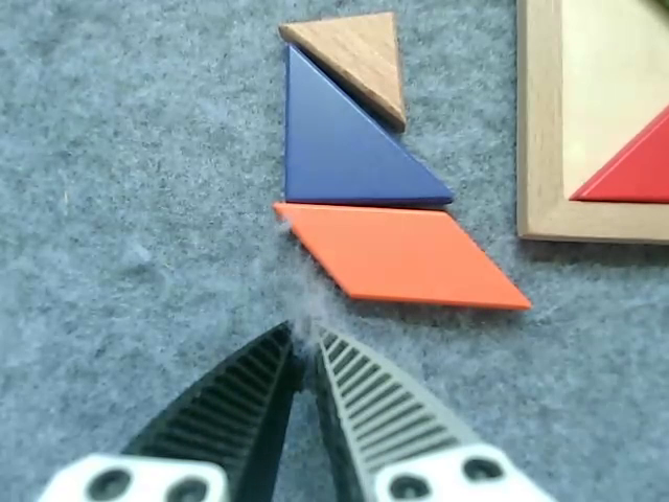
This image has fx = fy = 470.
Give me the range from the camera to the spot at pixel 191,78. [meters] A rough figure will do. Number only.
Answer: 0.14
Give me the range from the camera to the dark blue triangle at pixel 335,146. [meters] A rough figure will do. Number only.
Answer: 0.13
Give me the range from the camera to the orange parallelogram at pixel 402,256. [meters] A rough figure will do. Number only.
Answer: 0.13
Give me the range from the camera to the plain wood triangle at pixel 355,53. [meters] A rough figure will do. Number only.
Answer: 0.13
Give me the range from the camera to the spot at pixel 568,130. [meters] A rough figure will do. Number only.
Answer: 0.13
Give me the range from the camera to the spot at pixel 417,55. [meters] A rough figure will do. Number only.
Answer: 0.14
